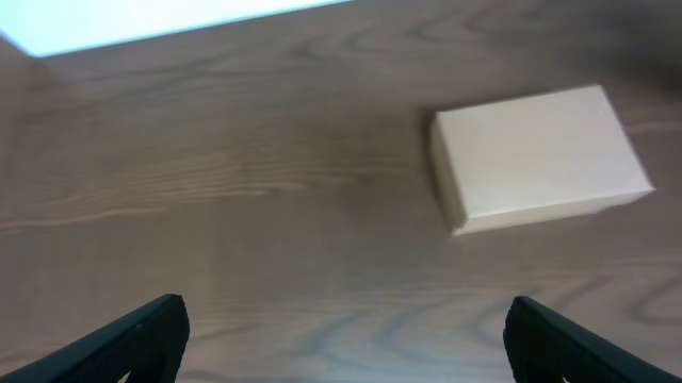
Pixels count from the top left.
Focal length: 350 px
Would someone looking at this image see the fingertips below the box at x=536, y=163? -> Yes.
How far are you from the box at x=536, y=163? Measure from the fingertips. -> Approximately 359 millimetres.
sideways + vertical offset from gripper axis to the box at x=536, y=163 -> Right by 211 millimetres, down by 65 millimetres.
